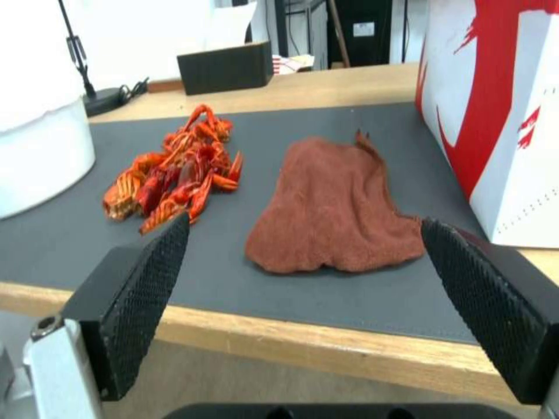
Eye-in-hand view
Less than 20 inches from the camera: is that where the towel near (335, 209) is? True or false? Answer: true
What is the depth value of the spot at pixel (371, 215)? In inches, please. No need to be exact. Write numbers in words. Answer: eleven inches
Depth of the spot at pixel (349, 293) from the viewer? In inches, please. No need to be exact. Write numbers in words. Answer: nine inches
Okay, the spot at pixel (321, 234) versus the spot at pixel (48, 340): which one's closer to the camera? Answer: the spot at pixel (48, 340)
